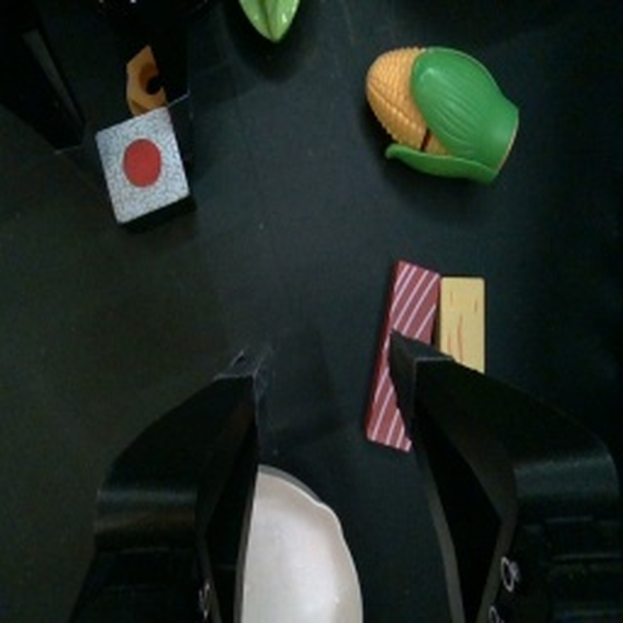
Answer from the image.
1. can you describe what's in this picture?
a robot gripper's two black fingers reach over a dark surface with a toy corn cob in a green husk, a striped reddish strip beside a yellowish block, a speckled white block with a red dot, and part of a whitish dish.
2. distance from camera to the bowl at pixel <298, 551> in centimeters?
Around 19.5 centimeters.
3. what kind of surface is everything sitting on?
it's all on a dark, nearly black surface.
